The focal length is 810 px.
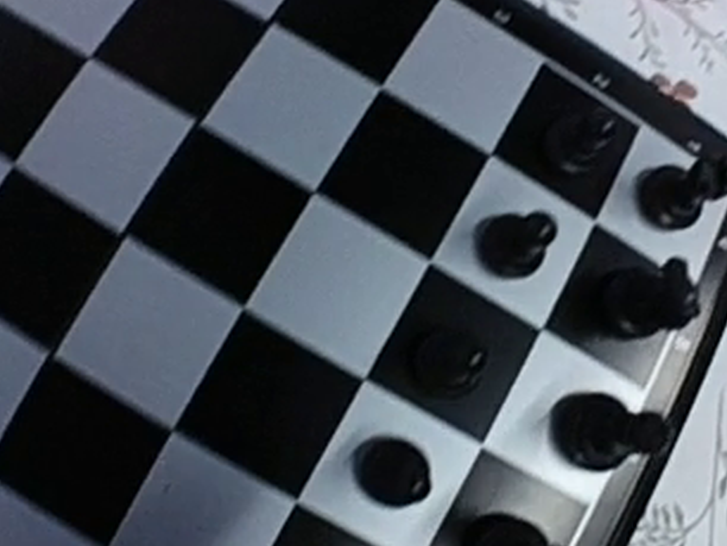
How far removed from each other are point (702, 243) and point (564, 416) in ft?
0.200

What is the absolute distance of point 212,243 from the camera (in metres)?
0.182

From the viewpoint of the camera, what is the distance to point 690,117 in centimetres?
20.8

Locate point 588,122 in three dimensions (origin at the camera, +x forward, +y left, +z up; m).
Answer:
(0.190, -0.054, 0.037)

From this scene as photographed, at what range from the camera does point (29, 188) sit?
17.7cm

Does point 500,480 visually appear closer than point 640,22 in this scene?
Yes

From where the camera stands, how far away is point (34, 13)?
0.184 meters

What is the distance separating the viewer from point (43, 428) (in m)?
0.169

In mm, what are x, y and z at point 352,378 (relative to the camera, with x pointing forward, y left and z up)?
(181, 2, -24)

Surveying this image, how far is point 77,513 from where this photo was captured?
16.7 centimetres

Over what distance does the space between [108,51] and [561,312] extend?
5.01 inches

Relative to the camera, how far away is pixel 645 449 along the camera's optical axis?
15.9 cm

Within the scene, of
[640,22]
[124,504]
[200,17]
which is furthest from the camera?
[640,22]

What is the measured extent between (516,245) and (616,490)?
0.214 ft

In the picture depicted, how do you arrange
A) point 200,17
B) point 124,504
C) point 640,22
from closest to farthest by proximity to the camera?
point 124,504 → point 200,17 → point 640,22

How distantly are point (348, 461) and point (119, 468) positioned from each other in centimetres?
5.1

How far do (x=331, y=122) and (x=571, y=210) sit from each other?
63 mm

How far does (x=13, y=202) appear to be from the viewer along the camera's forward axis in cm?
17.6

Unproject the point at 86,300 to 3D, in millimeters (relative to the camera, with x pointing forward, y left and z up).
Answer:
(175, 62, -6)

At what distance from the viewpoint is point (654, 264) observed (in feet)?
0.651

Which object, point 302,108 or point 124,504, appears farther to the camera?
point 302,108

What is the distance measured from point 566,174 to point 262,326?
0.274 feet

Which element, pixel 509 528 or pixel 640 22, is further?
pixel 640 22
